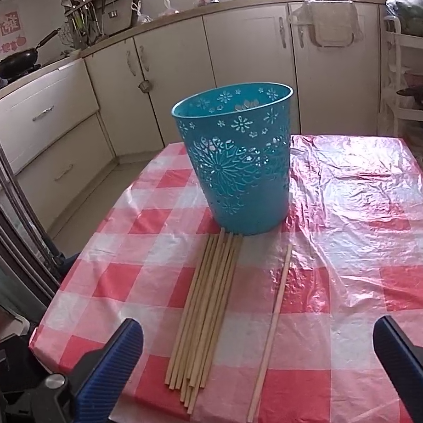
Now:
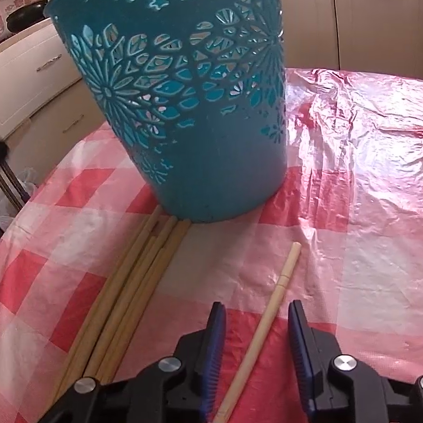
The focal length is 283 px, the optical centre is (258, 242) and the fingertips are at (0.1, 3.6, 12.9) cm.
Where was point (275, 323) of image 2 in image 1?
[302, 271]
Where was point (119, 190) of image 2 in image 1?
[184, 221]
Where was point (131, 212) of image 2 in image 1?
[201, 233]
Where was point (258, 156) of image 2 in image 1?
[280, 199]
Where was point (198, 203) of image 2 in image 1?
[251, 224]
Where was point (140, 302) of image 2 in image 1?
[229, 274]
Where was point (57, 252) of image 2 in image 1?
[150, 260]
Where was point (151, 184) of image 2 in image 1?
[222, 215]
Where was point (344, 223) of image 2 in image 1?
[323, 228]
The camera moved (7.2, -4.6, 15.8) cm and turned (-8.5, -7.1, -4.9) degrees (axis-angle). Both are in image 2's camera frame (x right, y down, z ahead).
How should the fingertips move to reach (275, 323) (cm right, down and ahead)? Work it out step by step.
In image 1: (302, 271)
Lens distortion: small
Without the rotation = (302, 271) rotated by (8.5, 7.1, 4.9) degrees = (338, 234)
Shift in y = 234 − 323 = -89 px
Pixels from centre = 234 − 242 = -8 px
Depth = (focal length × move down − pixels from centre × move ahead) / shift = (283 × (-4.6) − (-8) × 15.8) / (-89) = (-1301.8 − (-126.4)) / (-89) = -1175.4 / (-89) = 13.2 cm
Right of the camera ≈ 0.8 cm
Down from the camera ≈ 3.9 cm
From the fingertips = (right, down, depth) − fingertips = (0.8, 3.9, 13.2) − (0.1, 3.6, 12.9) = (0.7, 0.3, 0.3) cm
Between the fingers? yes
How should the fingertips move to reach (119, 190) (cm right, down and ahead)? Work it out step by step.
In image 1: (184, 221)
Lens distortion: too large to triangulate
Depth ≈ 22.2 cm
Right of the camera ≈ -12.1 cm
Down from the camera ≈ -4.5 cm
From the fingertips = (right, down, depth) − fingertips = (-12.1, -4.5, 22.2) − (0.1, 3.6, 12.9) = (-12.2, -8.1, 9.3) cm
Between the fingers? no
